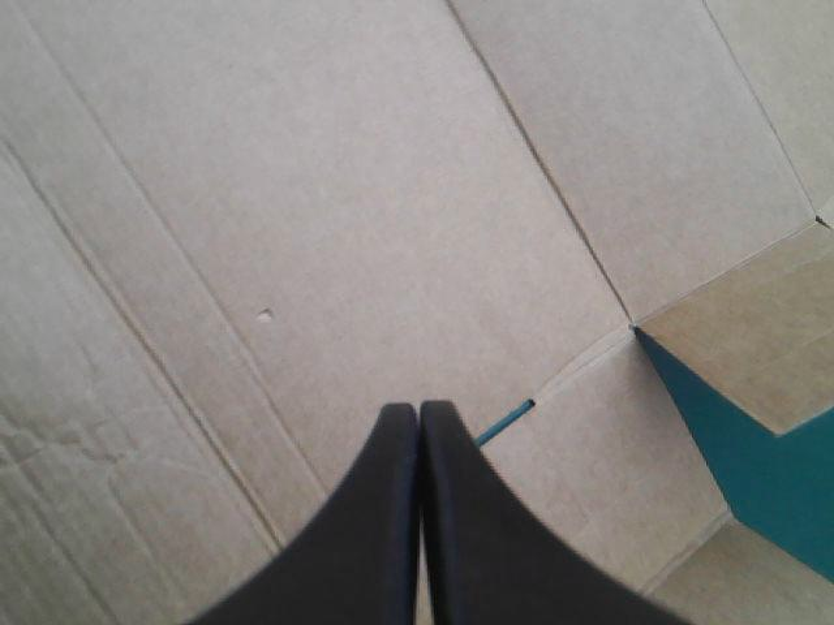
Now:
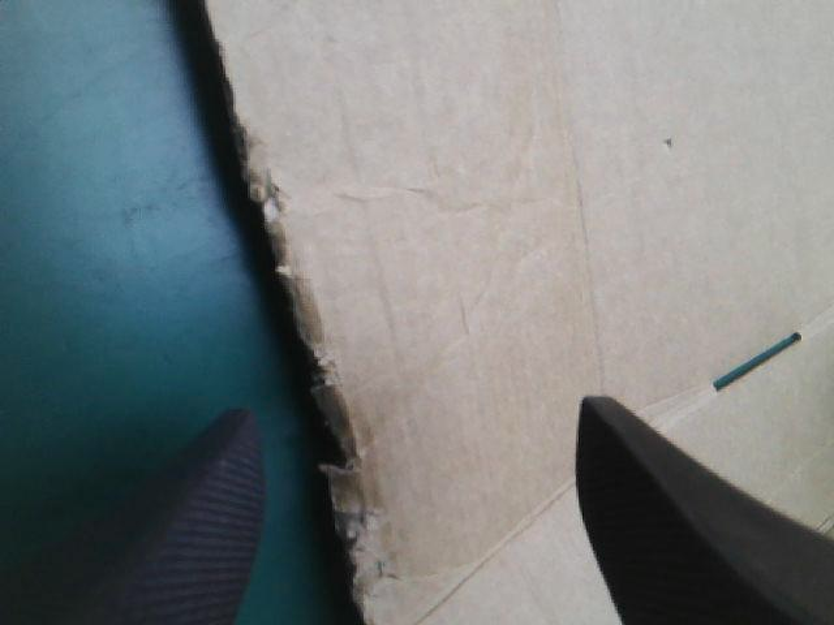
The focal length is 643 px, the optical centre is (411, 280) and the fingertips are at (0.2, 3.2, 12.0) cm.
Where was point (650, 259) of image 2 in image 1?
[284, 408]
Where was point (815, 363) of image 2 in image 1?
[570, 419]
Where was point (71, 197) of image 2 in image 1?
out of view
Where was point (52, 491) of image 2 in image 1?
out of view
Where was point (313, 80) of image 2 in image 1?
out of view
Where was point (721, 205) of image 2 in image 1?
[356, 334]
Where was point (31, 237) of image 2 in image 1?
out of view
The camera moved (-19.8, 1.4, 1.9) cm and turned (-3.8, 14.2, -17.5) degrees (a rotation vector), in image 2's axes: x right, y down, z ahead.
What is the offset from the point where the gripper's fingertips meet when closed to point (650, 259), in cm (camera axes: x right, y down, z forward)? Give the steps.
In image 1: (284, 408)
Lens distortion: small
Without the rotation = (284, 408) rotated by (3.8, -14.2, 17.5) degrees = (81, 301)
Shift in x = 81 − 650 = -569 px
Pixels from centre = 81 − 411 = -330 px
Depth = (focal length × move right − pixels from centre × move ahead) / shift = (643 × (-19.8) − (-330) × 1.9) / (-569) = (-12731.4 − (-627)) / (-569) = -12104.4 / (-569) = 21.3 cm
Right of the camera = (x − centre x) × depth / focal length = (650 − 411) × 21.3 / 643 = 7.9 cm
Down from the camera = (y − centre y) × depth / focal length = (259 − 280) × 21.3 / 643 = -0.7 cm
Offset = (right, down, depth) − fingertips = (7.9, -0.7, 21.3) − (0.2, 3.2, 12.0) = (7.7, -3.9, 9.3) cm
Would the fingertips close on that exact spot? no
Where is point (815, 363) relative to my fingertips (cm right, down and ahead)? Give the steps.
In image 1: (570, 419)
Lens distortion: small
Without the rotation = (570, 419) rotated by (3.8, -14.2, 17.5) degrees = (368, 389)
Shift in x = 368 − 815 = -447 px
Pixels from centre = 368 − 411 = -43 px
Depth = (focal length × move right − pixels from centre × move ahead) / shift = (643 × (-19.8) − (-43) × 1.9) / (-447) = (-12731.4 − (-81.7)) / (-447) = -12649.7 / (-447) = 28.3 cm
Right of the camera ≈ 17.5 cm
Down from the camera ≈ 3.6 cm
Offset = (right, down, depth) − fingertips = (17.5, 3.6, 28.3) − (0.2, 3.2, 12.0) = (17.3, 0.4, 16.3) cm
Would the fingertips close on that exact spot? no
